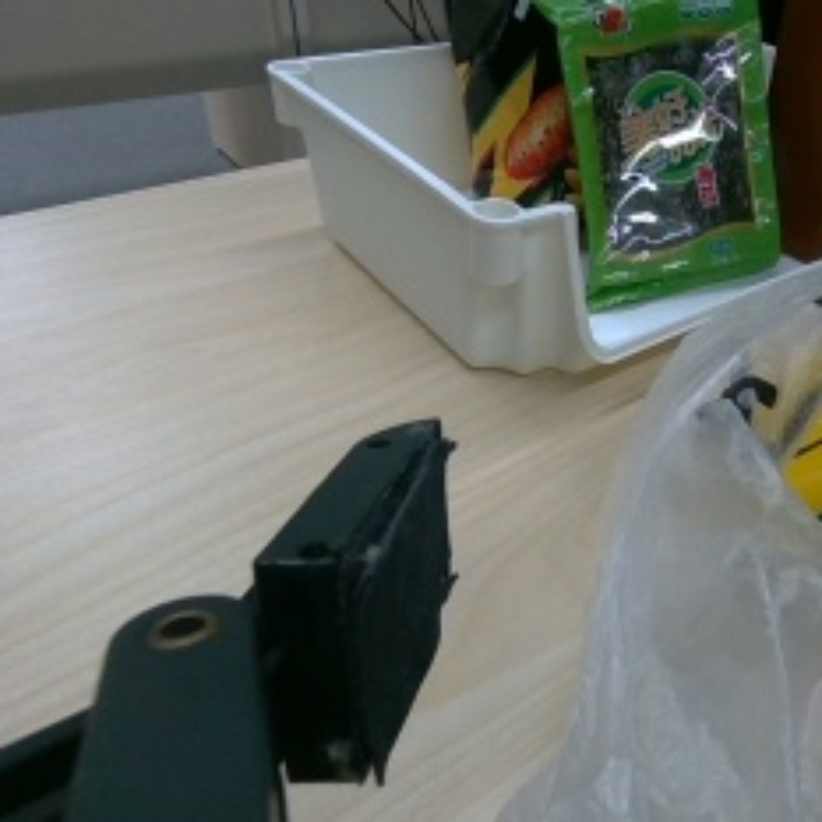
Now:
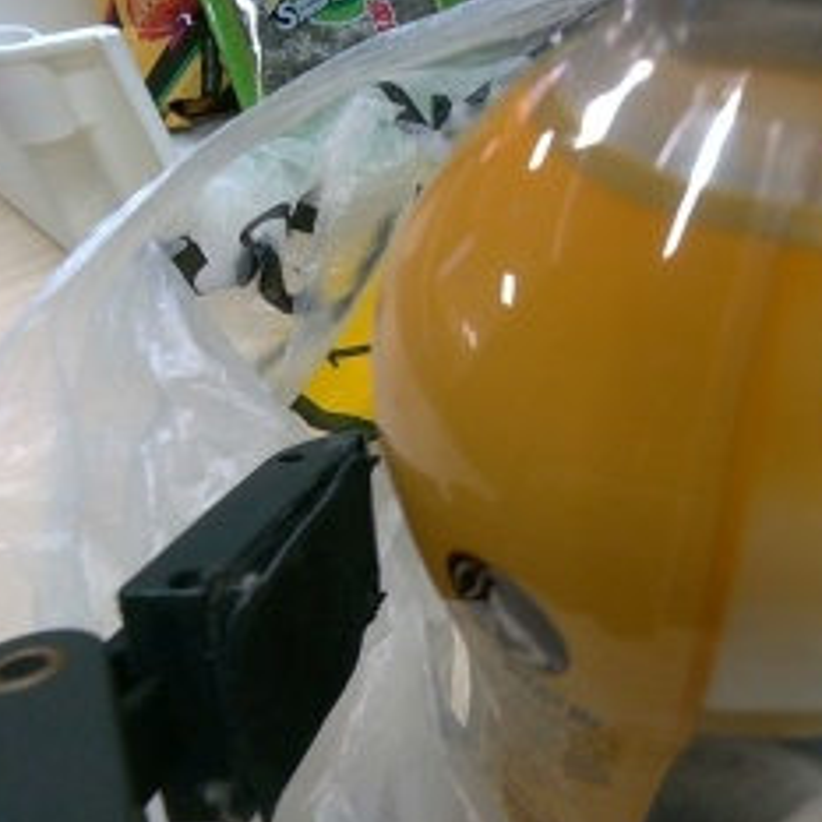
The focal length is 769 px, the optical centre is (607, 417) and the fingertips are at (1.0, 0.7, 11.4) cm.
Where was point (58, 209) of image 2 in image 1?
[469, 325]
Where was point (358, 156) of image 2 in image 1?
[802, 349]
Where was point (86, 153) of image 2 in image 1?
[513, 290]
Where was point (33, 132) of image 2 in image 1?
[495, 277]
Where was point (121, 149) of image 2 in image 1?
[543, 291]
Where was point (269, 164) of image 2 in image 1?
[745, 352]
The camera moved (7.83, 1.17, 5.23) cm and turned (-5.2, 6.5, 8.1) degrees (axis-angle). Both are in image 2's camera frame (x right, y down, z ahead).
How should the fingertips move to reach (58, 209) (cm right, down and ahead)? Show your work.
In image 1: (469, 325)
Lens distortion: small
Corrected for the turn = (469, 325) rotated by (5.2, -6.5, -8.1) degrees = (357, 277)
Disparity in x = 357 - 58 = 299 px
Pixels from centre = 357 - 607 = -250 px
Depth = (focal length * move right - pixels from centre * move ahead) / disparity = (769 * 7.83 - (-250) * 5.23) / 299 = (6021.27 - (-1307.5)) / 299 = 7328.77 / 299 = 24.5 cm
Right of the camera: about -17.7 cm
Down from the camera: about -6.7 cm
Offset = (right, down, depth) - fingertips = (-17.7, -6.7, 24.5) - (1.0, 0.7, 11.4) = (-18.7, -7.4, 13.1) cm
Would closing now pinch that exact spot? no
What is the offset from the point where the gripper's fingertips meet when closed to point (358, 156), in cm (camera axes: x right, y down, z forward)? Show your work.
In image 1: (802, 349)
Lens distortion: small
Corrected for the turn = (802, 349) rotated by (5.2, -6.5, -8.1) degrees = (697, 260)
Disparity in x = 697 - 358 = 339 px
Pixels from centre = 697 - 607 = 90 px
Depth = (focal length * move right - pixels from centre * move ahead) / disparity = (769 * 7.83 - 90 * 5.23) / 339 = (6021.27 - 470.7) / 339 = 5550.57 / 339 = 16.4 cm
Right of the camera = (x - centre x) * depth / focal length = (358 - 607) * 16.4 / 769 = -5.3 cm
Down from the camera = (y - centre y) * depth / focal length = (156 - 417) * 16.4 / 769 = -5.6 cm
Offset = (right, down, depth) - fingertips = (-5.3, -5.6, 16.4) - (1.0, 0.7, 11.4) = (-6.3, -6.3, 5.0) cm
Would closing now pinch that exact spot? no
